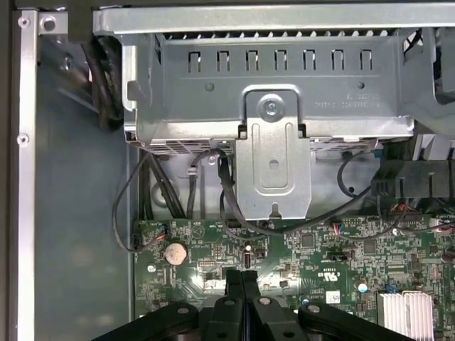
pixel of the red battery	No red battery in this image
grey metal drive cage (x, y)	x=270, y=84
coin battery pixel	x=174, y=253
